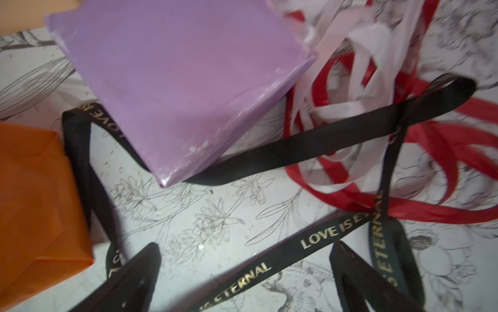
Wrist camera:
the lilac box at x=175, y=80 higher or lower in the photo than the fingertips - higher
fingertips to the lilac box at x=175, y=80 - 4.6 cm left; 7.6 cm up; 6.0 cm forward
